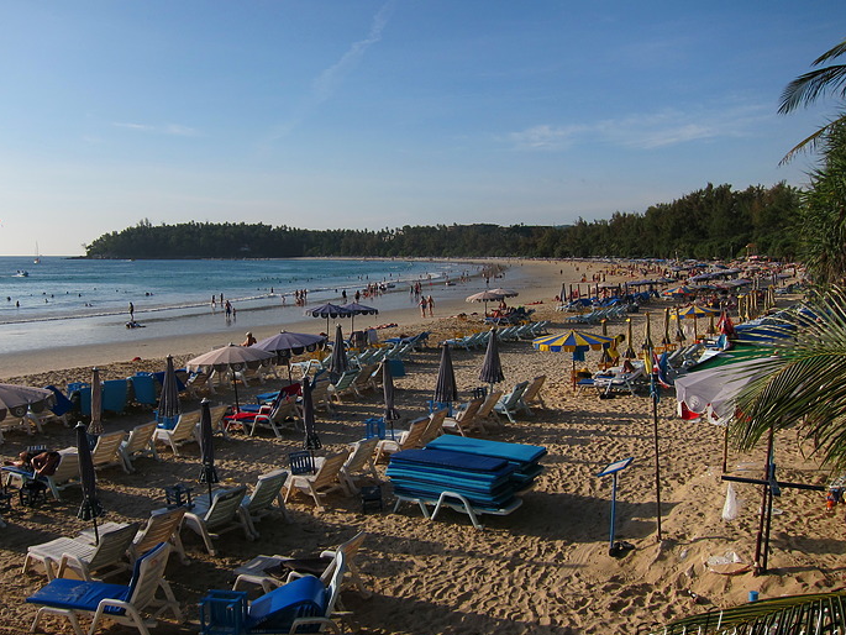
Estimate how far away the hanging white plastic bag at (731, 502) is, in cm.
624.6
